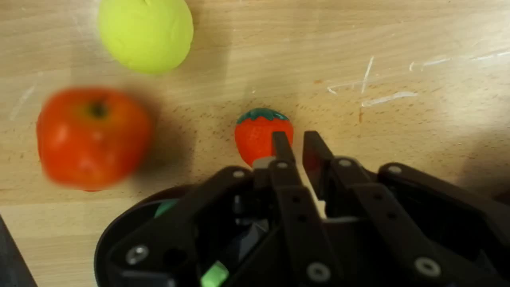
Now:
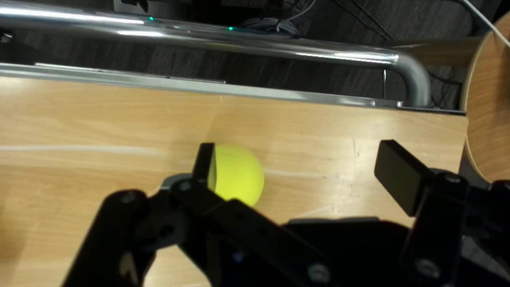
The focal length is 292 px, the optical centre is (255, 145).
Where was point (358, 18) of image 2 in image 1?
out of view
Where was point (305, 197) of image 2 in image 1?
out of view
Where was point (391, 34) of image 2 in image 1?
out of view
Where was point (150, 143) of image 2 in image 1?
out of view
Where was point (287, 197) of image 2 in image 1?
out of view
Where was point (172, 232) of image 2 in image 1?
on the gripper
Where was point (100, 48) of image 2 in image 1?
out of view
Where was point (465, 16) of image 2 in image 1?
out of view
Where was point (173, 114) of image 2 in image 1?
out of view
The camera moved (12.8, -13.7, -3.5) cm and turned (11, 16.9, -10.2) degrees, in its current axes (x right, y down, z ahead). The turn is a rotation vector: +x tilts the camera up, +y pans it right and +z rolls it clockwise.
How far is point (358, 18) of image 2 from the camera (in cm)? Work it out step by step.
Same point in image 1: out of view, so can't triangulate
Estimated depth ≈ 109.4 cm
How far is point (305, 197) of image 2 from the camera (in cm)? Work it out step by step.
Same point in image 1: out of view, so can't triangulate
Estimated depth ≈ 28.5 cm
